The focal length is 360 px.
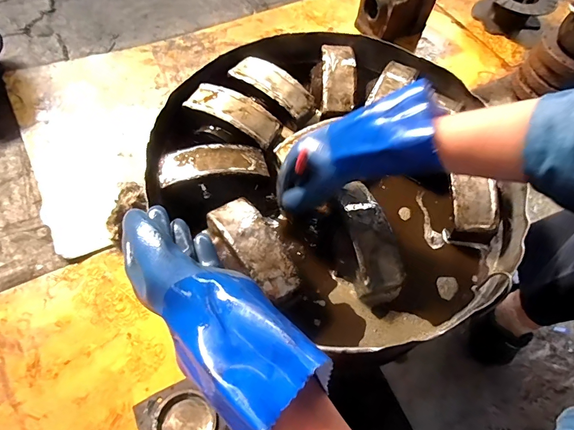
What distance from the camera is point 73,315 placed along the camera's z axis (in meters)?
0.837

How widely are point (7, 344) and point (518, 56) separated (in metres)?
1.744

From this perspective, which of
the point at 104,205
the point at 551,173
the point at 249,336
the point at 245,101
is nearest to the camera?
the point at 249,336

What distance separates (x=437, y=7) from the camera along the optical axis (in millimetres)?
1376

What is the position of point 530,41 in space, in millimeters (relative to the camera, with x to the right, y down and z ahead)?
(895, -637, 1356)

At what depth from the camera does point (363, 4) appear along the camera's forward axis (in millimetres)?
1233

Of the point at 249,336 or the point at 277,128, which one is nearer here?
the point at 249,336

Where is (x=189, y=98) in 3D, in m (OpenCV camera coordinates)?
(-0.162, -0.193, 0.603)

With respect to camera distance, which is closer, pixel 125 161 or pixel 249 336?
pixel 249 336

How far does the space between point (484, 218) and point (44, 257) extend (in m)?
0.972

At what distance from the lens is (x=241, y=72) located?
63.9cm

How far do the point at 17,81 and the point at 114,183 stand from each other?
0.507m

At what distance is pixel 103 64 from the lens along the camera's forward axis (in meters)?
1.180

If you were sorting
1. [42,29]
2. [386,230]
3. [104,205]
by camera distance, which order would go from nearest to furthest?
[386,230]
[104,205]
[42,29]

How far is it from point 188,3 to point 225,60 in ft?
2.996

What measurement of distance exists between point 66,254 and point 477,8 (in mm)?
1630

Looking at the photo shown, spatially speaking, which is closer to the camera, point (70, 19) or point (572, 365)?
point (572, 365)

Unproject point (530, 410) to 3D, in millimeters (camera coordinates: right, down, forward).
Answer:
(525, 422, 788)

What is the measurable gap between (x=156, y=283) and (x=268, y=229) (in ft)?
0.751

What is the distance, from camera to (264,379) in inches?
9.14

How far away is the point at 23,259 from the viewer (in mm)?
901

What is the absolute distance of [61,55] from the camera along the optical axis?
1.230 meters

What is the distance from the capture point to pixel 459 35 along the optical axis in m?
1.327
